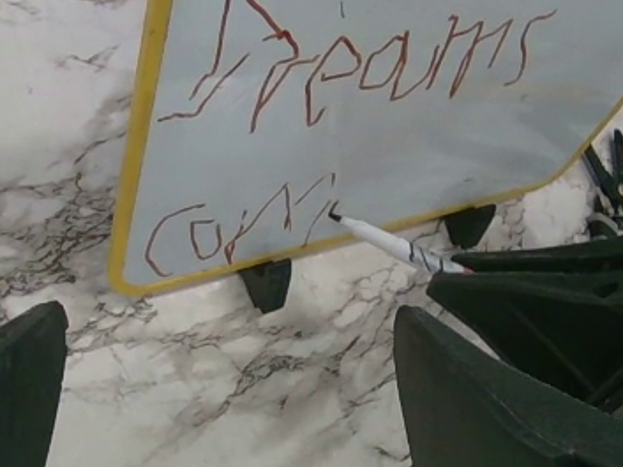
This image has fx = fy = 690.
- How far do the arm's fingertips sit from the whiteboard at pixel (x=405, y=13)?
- 0.146 m
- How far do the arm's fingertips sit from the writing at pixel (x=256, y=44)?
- 0.109 m
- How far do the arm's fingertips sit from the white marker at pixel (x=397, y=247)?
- 0.185 m
